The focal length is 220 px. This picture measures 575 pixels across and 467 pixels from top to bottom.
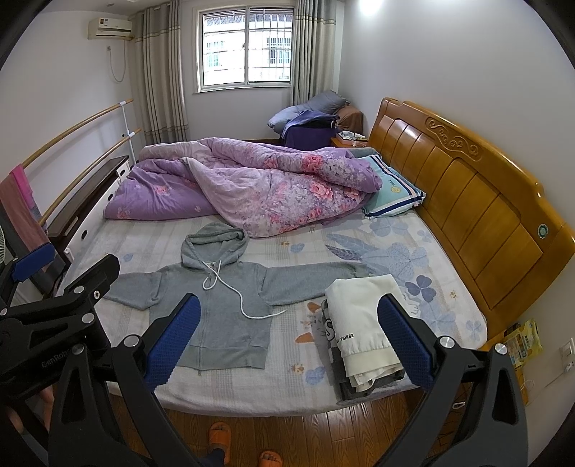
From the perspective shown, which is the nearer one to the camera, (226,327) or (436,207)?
(226,327)

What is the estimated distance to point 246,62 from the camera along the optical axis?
263.7 centimetres

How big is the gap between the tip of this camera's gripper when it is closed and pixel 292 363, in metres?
0.65

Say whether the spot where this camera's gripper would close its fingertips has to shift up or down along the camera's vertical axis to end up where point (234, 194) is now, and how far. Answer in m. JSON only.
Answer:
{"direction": "up", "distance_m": 0.256}

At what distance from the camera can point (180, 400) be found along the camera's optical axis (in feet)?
1.69

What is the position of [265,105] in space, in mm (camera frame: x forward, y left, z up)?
(3097, 347, 2113)

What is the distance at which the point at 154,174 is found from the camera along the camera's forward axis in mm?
1328

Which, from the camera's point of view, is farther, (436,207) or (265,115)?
(265,115)

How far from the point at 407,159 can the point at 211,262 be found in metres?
1.44

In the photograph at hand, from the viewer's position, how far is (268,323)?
0.76 metres

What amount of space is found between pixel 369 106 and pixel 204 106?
2.53 metres

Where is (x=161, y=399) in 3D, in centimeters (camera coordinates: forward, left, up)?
(50.0, 42.2, -54.8)

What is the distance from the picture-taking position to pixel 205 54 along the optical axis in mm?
2461

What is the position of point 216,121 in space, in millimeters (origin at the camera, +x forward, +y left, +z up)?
(3181, 1168, 1904)

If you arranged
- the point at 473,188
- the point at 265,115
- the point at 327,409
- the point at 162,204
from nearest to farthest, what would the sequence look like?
the point at 327,409
the point at 473,188
the point at 162,204
the point at 265,115

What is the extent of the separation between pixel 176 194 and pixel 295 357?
1091 millimetres

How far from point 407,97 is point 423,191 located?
2.905 feet

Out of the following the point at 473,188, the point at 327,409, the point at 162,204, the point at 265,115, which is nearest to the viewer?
the point at 327,409

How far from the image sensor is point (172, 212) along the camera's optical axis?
3.759 ft

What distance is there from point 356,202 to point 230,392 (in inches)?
43.06

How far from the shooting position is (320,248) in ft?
3.41

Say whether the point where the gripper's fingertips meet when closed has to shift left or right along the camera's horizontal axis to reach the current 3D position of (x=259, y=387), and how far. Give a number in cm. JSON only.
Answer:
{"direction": "left", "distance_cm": 8.7}

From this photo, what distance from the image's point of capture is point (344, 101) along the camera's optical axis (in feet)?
8.00

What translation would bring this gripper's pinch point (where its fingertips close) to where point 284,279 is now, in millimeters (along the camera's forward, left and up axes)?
(772, 10, -142)

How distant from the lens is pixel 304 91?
9.289ft

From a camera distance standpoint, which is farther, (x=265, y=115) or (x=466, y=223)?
(x=265, y=115)

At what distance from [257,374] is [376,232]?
905 mm
